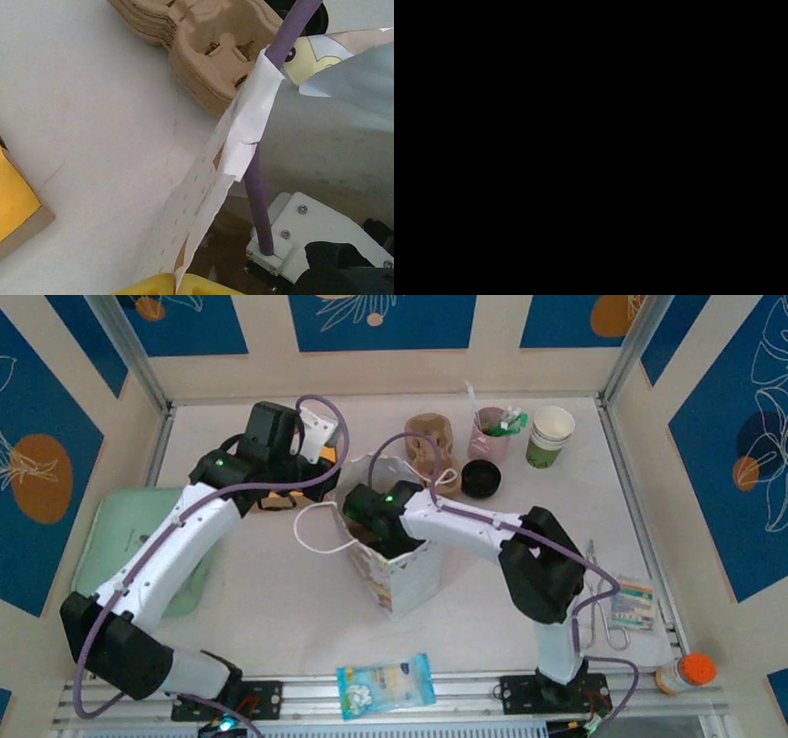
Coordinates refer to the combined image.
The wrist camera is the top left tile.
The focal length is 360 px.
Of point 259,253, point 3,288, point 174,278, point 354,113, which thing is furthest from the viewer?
point 3,288

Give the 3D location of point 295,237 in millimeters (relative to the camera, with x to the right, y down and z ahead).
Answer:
(54, 50, 201)

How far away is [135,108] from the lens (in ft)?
1.238

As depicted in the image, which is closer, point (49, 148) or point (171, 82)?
point (49, 148)

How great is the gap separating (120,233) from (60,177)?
7.8cm

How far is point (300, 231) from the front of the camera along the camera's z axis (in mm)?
201

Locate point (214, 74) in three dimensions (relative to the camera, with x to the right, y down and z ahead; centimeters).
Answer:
(1.4, -6.4, 31.9)

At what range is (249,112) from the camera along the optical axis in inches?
3.76

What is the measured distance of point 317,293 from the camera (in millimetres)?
125

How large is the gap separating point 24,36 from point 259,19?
24.8cm

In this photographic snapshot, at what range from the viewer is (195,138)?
0.380m

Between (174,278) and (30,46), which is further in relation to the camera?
(30,46)

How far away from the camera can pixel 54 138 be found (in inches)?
13.66

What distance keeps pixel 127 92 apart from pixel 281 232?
0.239 metres

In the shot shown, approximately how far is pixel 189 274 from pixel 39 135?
0.303 meters

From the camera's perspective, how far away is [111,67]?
0.388 m

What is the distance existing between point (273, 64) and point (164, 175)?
0.877ft

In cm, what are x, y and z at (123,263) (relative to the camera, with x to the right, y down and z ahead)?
(-6.8, 10.7, 32.2)

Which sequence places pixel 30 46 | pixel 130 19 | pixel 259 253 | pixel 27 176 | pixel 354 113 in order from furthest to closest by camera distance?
pixel 30 46 → pixel 130 19 → pixel 27 176 → pixel 259 253 → pixel 354 113

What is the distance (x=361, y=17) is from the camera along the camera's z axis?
492mm

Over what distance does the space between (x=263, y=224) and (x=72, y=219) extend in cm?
22.0

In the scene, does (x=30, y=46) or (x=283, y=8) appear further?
(x=283, y=8)

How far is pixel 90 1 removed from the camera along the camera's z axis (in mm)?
411
